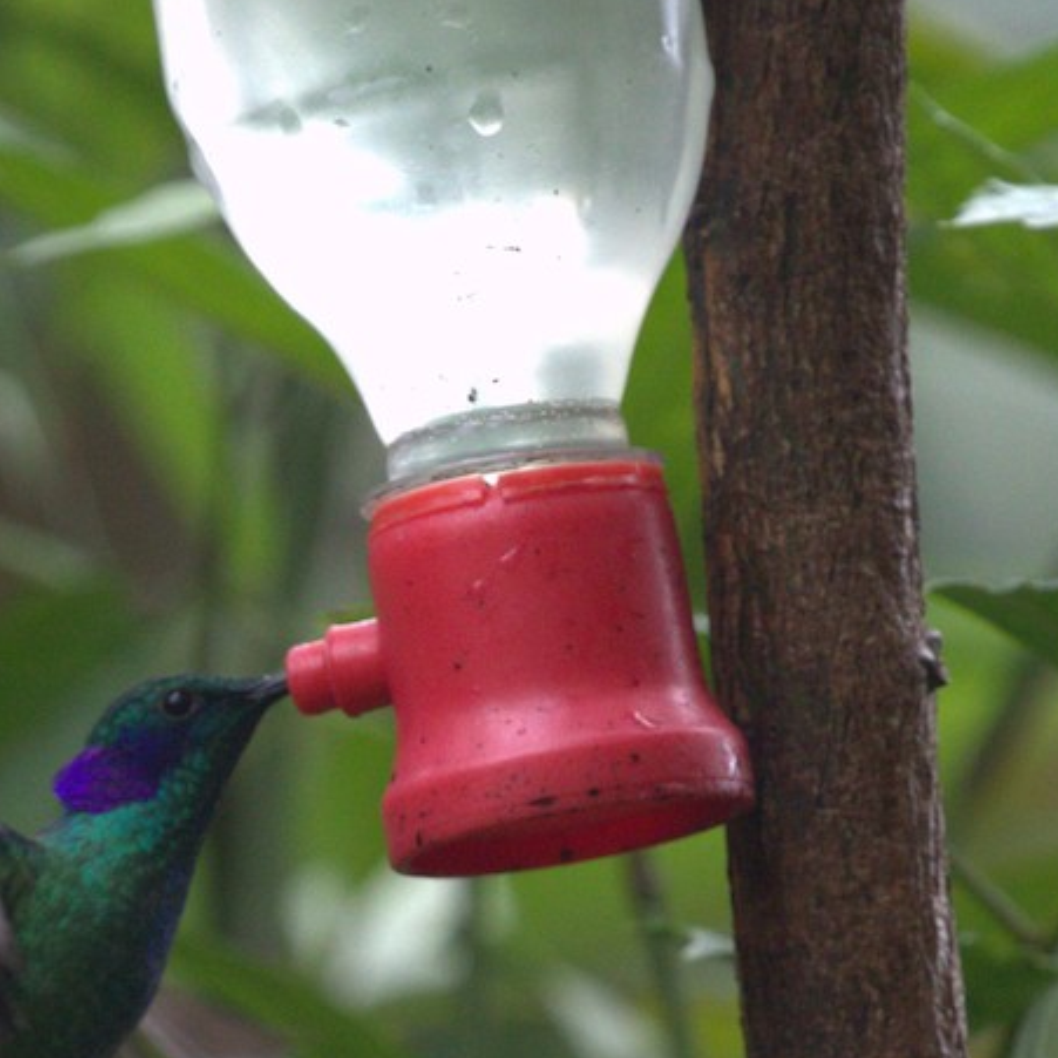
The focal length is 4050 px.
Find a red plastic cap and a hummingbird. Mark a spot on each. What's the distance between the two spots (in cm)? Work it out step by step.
Red plastic cap: pixel (533, 672), depth ~ 46.4 cm
Hummingbird: pixel (15, 991), depth ~ 49.5 cm
Offset across the image ~ 7.1 cm
Depth offset = 49.5 - 46.4 = 3.1 cm
Straight-line distance = sqrt(offset across the image**2 + depth offset**2) = sqrt(7.1**2 + 3.1**2) = 7.7 cm
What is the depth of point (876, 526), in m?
0.46
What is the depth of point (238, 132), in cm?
51.3
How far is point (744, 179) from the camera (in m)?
0.46
